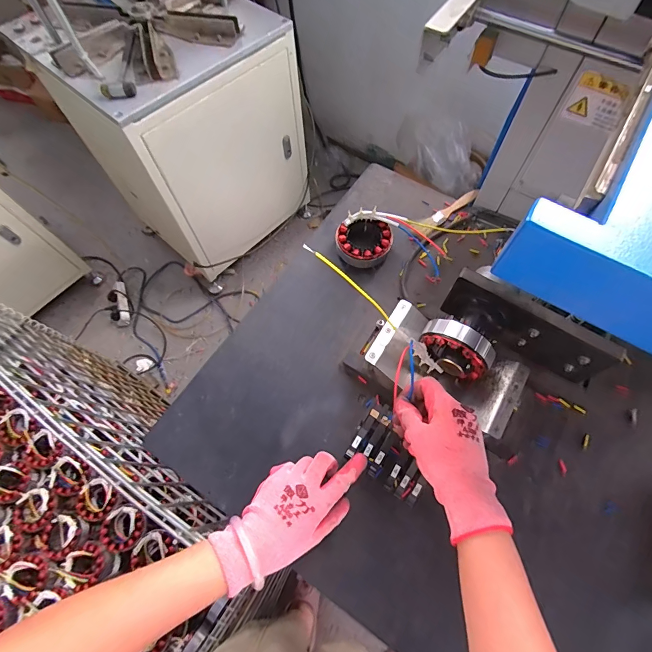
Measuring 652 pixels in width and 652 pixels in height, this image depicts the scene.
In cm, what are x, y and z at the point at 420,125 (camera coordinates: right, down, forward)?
(30.8, -65.1, 117.9)

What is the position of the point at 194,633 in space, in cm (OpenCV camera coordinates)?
(-25.5, 60.0, 75.1)

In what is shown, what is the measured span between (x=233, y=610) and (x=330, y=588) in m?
0.39

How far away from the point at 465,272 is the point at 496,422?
178 mm

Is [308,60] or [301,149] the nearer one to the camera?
[301,149]

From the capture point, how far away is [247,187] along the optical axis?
1233 mm

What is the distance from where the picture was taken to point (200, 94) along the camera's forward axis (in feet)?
2.96

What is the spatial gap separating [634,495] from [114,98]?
1.19m

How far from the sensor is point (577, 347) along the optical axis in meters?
0.42

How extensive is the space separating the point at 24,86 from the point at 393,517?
2285mm

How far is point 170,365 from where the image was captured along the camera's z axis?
4.532 ft

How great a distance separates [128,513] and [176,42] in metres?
1.12

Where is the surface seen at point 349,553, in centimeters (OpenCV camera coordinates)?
(2.8, 26.4, 44.2)

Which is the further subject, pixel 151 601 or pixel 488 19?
pixel 488 19

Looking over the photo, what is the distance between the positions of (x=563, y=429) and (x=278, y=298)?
437mm

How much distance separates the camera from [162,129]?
888 millimetres

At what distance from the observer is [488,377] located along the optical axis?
464 millimetres

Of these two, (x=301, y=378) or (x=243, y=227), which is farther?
(x=243, y=227)

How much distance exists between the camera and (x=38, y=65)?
0.91 metres

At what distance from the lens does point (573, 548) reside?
443 mm

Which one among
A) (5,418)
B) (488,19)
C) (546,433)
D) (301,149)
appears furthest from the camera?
(301,149)

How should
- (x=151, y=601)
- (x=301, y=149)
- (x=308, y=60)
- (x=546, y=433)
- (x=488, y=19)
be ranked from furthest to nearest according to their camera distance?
(x=308, y=60), (x=301, y=149), (x=546, y=433), (x=488, y=19), (x=151, y=601)

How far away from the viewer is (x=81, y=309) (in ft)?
5.00
